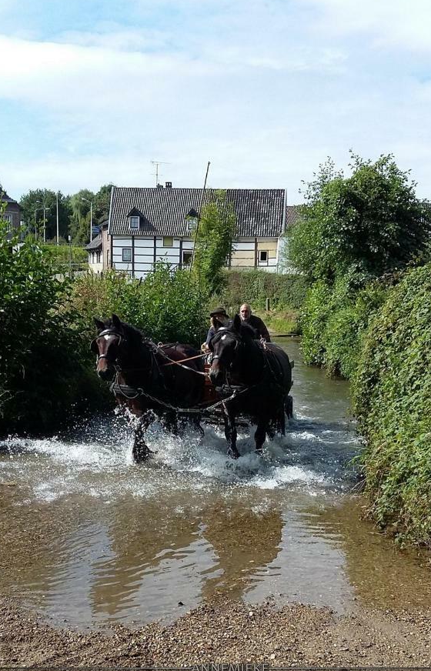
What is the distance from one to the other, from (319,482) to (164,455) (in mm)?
2479

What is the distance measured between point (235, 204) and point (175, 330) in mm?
43581

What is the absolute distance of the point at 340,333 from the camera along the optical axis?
18.4 metres

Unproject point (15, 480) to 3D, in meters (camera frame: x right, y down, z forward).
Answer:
(-2.65, 1.91, 9.05)

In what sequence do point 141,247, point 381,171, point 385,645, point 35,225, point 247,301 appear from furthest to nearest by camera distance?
point 141,247
point 247,301
point 381,171
point 35,225
point 385,645

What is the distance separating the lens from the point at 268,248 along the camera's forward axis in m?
56.3

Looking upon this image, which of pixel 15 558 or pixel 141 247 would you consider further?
pixel 141 247

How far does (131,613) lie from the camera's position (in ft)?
17.4

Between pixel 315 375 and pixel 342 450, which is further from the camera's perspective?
pixel 315 375

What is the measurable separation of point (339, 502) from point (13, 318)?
6101 millimetres

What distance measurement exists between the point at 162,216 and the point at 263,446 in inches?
1910

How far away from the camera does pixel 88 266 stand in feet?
54.2

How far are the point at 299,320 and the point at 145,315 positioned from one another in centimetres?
1301

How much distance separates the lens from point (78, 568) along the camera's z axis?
6270 millimetres

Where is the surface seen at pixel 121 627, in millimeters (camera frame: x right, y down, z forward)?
(-692, 2145, 5036)

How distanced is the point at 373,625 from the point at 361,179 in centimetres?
1656

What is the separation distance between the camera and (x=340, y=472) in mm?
9773

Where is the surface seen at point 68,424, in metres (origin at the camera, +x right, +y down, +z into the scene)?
(-2.62, 1.59, 12.27)

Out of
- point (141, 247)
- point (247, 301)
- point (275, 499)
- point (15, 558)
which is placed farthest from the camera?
point (141, 247)

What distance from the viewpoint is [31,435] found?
11448mm

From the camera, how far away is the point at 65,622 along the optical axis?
5.16 metres

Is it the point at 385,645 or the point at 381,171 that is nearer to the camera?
the point at 385,645

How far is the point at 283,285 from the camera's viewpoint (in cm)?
3945
